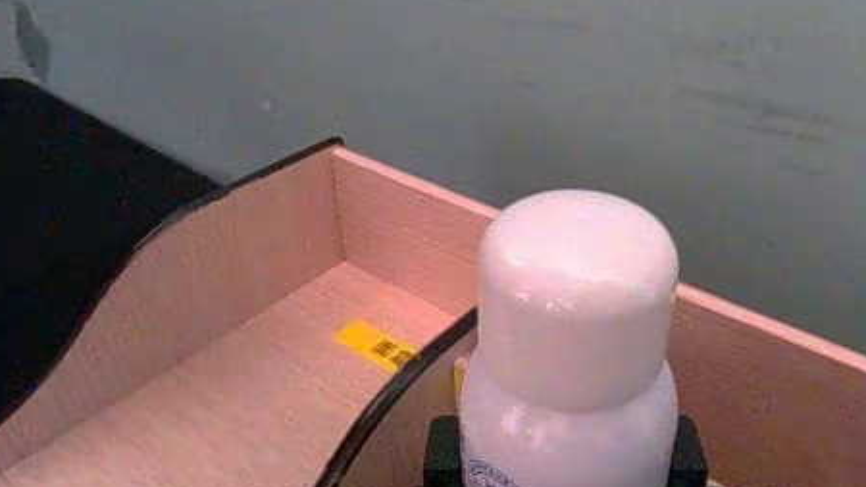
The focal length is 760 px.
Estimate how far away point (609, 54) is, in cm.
30.6
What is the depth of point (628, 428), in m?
0.126
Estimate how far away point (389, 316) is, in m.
0.296
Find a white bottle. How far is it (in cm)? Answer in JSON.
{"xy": [566, 403], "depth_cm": 12.2}
